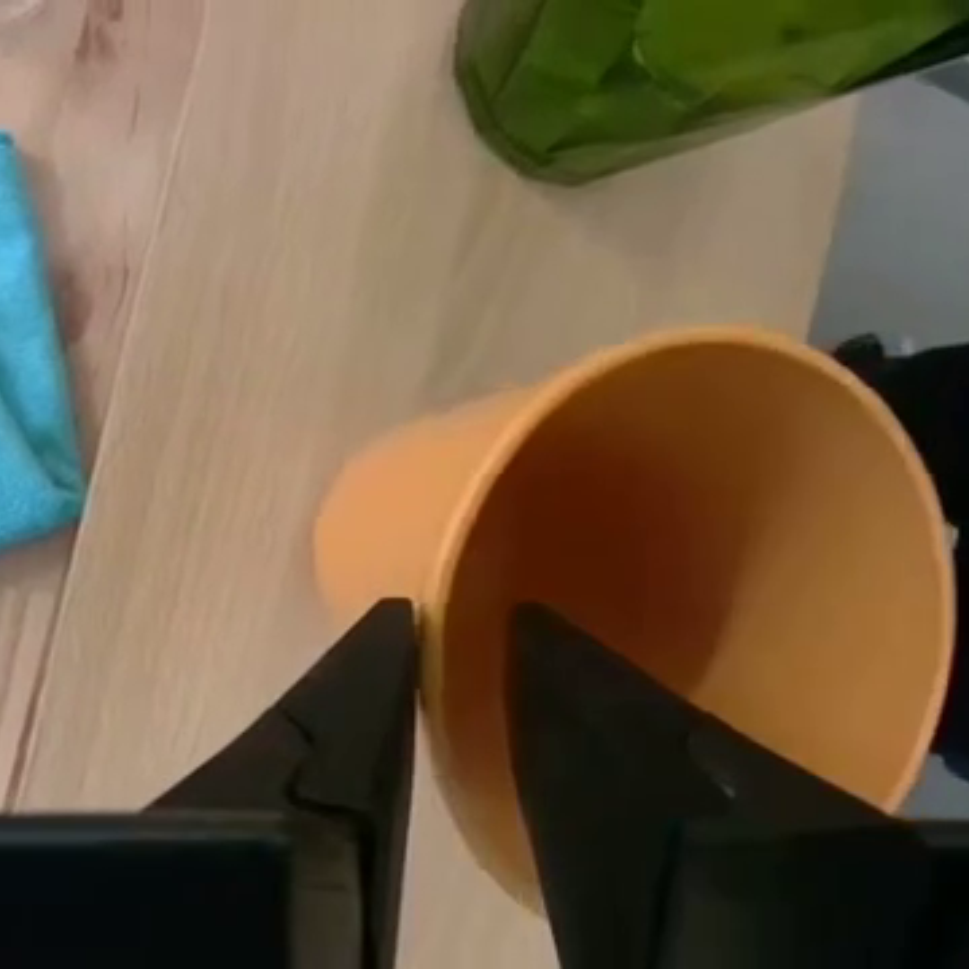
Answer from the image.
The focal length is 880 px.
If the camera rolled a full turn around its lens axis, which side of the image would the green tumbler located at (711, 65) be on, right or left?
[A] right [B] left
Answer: A
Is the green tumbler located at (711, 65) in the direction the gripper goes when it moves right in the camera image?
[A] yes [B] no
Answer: A
